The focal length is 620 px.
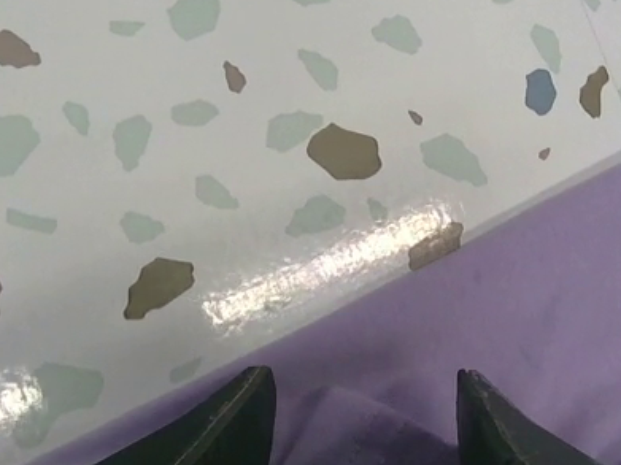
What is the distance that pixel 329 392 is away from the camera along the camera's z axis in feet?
0.497

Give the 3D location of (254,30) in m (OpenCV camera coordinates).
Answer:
(-0.014, -0.055, 0.177)

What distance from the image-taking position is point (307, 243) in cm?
16.9

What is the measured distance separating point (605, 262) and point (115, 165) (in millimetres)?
146

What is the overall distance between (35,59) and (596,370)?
0.577ft

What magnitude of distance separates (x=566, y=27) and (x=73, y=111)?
154mm

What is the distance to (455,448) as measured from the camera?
15.3cm

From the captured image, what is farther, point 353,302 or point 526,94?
point 526,94

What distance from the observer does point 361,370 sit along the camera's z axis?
163 millimetres

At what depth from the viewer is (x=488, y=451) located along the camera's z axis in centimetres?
9.4

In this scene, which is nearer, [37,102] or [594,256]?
[37,102]

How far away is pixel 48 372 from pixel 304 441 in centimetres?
6.1

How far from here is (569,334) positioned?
179mm

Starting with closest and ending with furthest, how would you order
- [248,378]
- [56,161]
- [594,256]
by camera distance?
[248,378] → [56,161] → [594,256]

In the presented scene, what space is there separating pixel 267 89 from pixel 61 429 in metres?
0.100

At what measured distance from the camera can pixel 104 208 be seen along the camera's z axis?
16.0cm

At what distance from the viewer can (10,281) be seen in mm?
152

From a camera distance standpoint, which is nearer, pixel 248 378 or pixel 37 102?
pixel 248 378

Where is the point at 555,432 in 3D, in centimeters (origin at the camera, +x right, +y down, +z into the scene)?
(7.2, 5.9, 17.1)

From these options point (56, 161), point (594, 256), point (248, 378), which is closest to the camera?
point (248, 378)

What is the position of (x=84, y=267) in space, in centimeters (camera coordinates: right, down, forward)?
(-5.3, 0.9, 15.6)

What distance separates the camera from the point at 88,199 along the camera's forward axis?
0.159m
